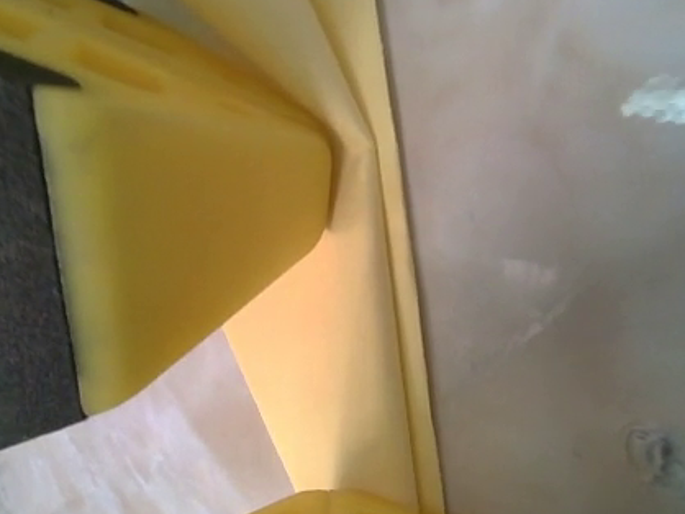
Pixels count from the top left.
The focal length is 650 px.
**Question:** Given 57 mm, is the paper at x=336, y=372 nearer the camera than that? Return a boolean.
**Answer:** false

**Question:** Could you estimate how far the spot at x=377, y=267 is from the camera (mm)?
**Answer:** 84 mm

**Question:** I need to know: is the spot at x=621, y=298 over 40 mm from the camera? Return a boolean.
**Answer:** true

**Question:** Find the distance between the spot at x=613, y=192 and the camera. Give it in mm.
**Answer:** 62 mm

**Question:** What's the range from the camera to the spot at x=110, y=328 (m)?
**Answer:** 0.058 m

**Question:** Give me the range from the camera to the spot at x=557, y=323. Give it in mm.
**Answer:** 69 mm

